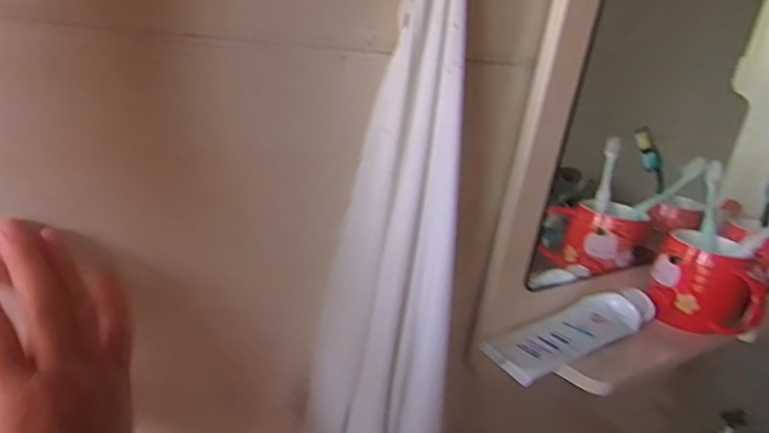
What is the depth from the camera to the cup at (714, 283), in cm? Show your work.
Opposite edges: (645, 289), (768, 289)
Actual span parallel to the image plane ≈ 12.8 cm
Apparent span = 768 − 645 = 123 px
Focal length ≈ 620 px
Depth = focal length × actual span / apparent span = 620 × 12.8 / 123 = 64.5 cm
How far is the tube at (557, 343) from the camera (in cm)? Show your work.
Opposite edges: (497, 366), (649, 298)
Actual span parallel to the image plane ≈ 15.8 cm
Apparent span = √((649 − 497)² + (366 − 298)²) = 167 px
Depth = focal length × actual span / apparent span = 620 × 15.8 / 167 = 58.7 cm
